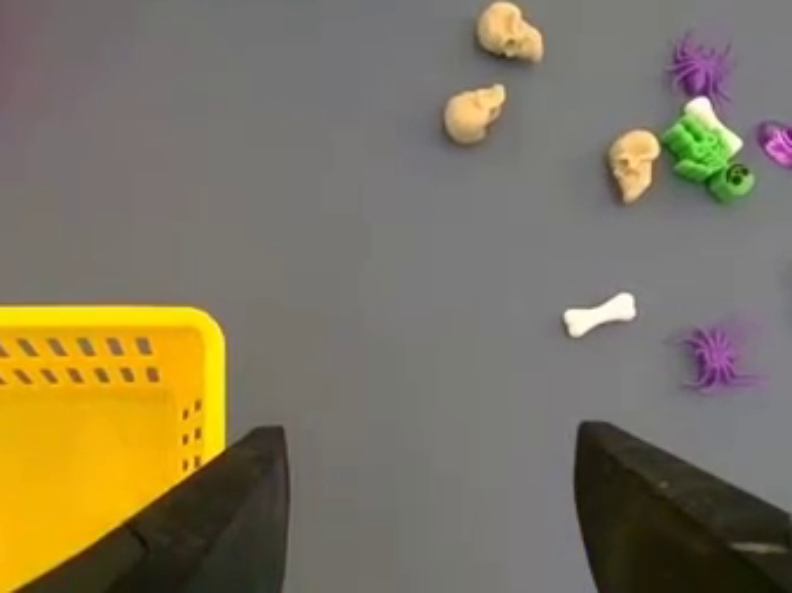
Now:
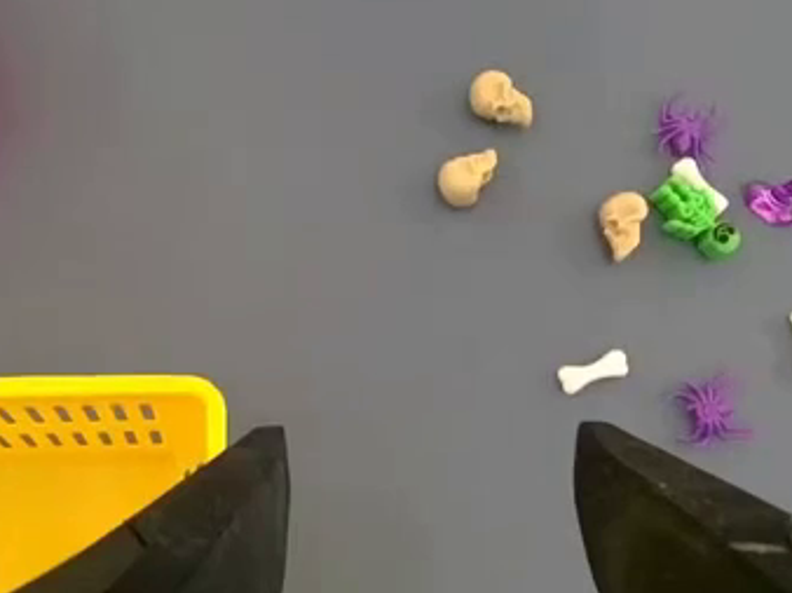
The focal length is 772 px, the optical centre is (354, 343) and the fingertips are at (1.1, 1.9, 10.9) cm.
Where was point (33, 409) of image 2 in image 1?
[27, 341]
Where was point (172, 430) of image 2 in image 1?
[169, 366]
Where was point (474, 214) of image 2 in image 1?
[481, 152]
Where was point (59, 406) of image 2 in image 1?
[54, 339]
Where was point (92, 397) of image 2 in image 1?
[87, 329]
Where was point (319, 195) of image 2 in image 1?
[320, 130]
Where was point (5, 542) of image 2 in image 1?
[1, 480]
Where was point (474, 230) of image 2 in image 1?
[481, 169]
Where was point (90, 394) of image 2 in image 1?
[85, 326]
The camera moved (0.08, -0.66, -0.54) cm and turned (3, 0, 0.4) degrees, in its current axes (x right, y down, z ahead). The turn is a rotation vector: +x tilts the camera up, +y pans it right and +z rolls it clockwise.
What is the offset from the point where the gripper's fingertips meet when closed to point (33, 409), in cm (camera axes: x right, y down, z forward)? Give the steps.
In image 1: (27, 341)
Lens distortion: small
Without the rotation = (27, 341) rotated by (-3, 0, -0.4) degrees = (27, 384)
Parallax in y = 384 - 409 = -25 px
Pixels from centre = 384 - 343 = 41 px
Depth = (focal length * move down - pixels from centre * move ahead) / parallax = (772 * (-0.66) - 41 * (-0.54)) / (-25) = (-509.52 - (-22.14)) / (-25) = -487.38 / (-25) = 19.5 cm
Right of the camera = (x - centre x) * depth / focal length = (33 - 354) * 19.5 / 772 = -8.1 cm
Down from the camera = (y - centre y) * depth / focal length = (409 - 343) * 19.5 / 772 = 1.7 cm
From the fingertips = (right, down, depth) - fingertips = (-8.1, 1.7, 19.5) - (1.1, 1.9, 10.9) = (-9.2, -0.2, 8.6) cm
If I closed now, would that point be between the fingertips? no
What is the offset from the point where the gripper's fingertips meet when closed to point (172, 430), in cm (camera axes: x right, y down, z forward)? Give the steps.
In image 1: (169, 366)
Lens distortion: small
Without the rotation = (169, 366) rotated by (-3, 0, -0.4) degrees = (169, 408)
Parallax in y = 408 - 430 = -22 px
Pixels from centre = 408 - 343 = 65 px
Depth = (focal length * move down - pixels from centre * move ahead) / parallax = (772 * (-0.66) - 65 * (-0.54)) / (-22) = (-509.52 - (-35.1)) / (-22) = -474.42 / (-22) = 21.6 cm
Right of the camera = (x - centre x) * depth / focal length = (172 - 354) * 21.6 / 772 = -5.1 cm
Down from the camera = (y - centre y) * depth / focal length = (430 - 343) * 21.6 / 772 = 2.4 cm
From the fingertips = (right, down, depth) - fingertips = (-5.1, 2.4, 21.6) - (1.1, 1.9, 10.9) = (-6.2, 0.5, 10.7) cm
If I closed now, would that point be between the fingertips? no
